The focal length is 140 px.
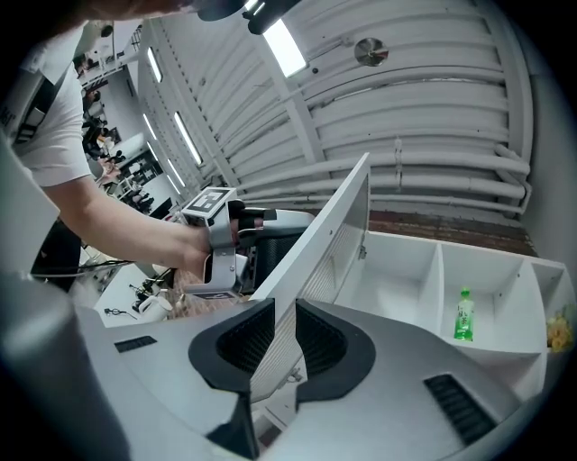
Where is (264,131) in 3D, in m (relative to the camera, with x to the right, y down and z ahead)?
(-0.289, -1.340, 1.557)

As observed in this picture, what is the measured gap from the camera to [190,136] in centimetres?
204.0

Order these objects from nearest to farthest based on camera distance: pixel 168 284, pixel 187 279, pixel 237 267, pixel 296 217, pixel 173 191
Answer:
pixel 237 267, pixel 296 217, pixel 168 284, pixel 187 279, pixel 173 191

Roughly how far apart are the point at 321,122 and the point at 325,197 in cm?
78.5

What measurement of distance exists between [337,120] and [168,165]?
20.317ft

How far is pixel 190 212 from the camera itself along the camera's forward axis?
160 mm

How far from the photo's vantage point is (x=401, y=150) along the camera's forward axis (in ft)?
2.13

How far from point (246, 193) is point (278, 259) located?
2.31m

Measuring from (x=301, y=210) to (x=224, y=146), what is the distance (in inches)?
79.37

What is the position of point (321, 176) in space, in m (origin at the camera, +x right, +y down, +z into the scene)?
(0.383, -0.599, 1.404)

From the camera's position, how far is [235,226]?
0.16 meters

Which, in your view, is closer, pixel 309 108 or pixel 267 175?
pixel 309 108

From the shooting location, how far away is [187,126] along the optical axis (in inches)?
79.51

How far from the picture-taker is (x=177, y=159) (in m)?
3.99

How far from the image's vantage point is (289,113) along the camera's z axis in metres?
1.05

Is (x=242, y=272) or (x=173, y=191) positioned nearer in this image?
(x=242, y=272)

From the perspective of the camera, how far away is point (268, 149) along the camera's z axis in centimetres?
176.3
